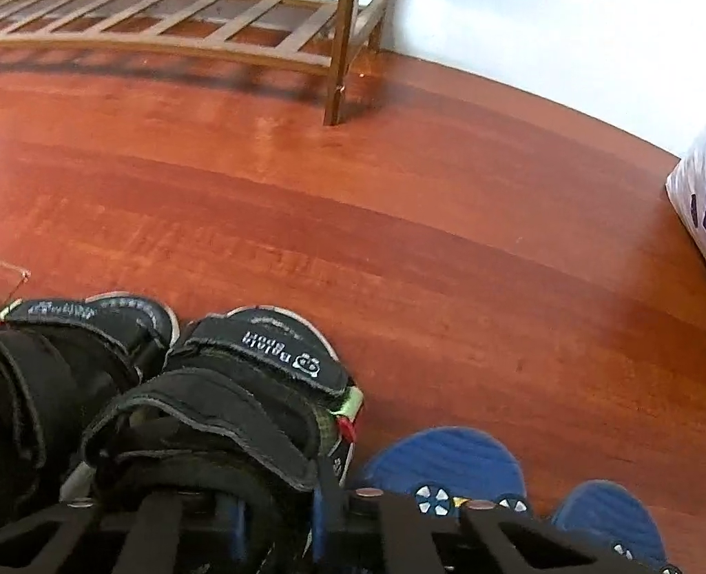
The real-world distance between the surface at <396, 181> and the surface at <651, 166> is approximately 368 millimeters.
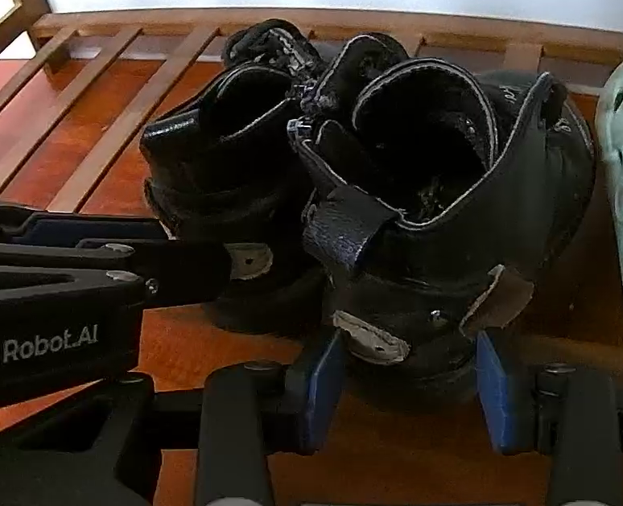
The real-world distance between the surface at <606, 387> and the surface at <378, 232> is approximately 55 millimeters.
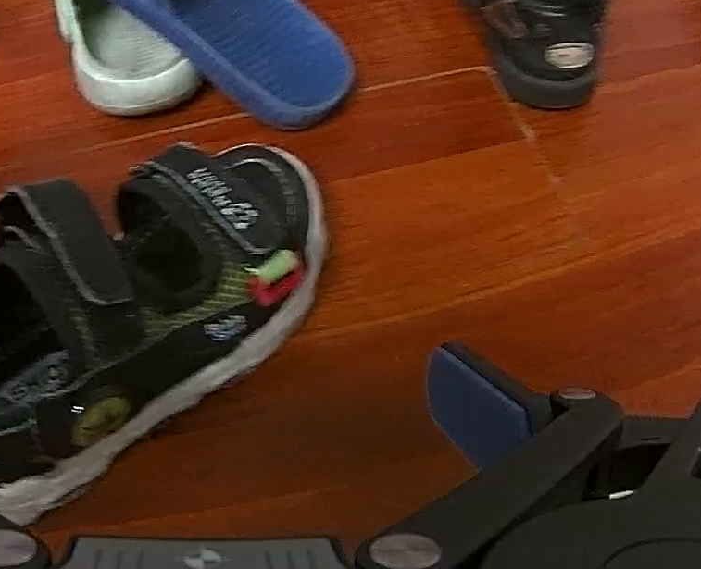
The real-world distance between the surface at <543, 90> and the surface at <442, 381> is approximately 254 millimeters.
